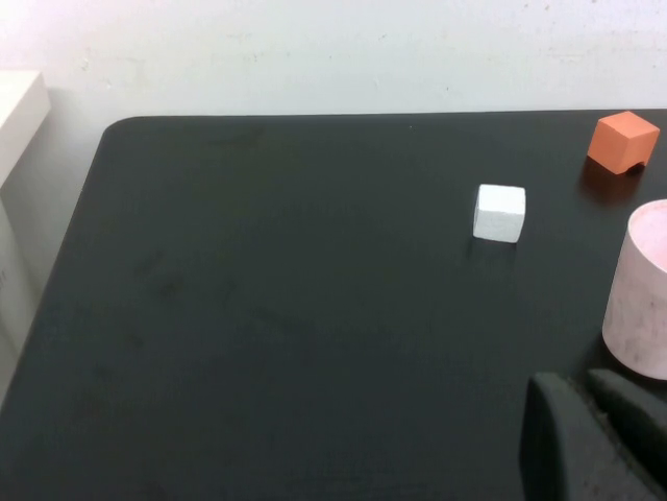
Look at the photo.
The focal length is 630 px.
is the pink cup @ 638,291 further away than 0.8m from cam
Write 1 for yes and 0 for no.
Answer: 0
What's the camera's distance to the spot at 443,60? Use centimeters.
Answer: Roughly 62.0cm from the viewpoint.
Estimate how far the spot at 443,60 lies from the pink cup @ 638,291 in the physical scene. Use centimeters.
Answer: About 33.5cm.
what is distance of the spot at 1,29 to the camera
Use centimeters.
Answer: That's 56.7cm.
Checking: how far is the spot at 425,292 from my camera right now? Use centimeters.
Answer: Its depth is about 44.4cm.
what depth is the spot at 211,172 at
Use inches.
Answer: 22.0in.
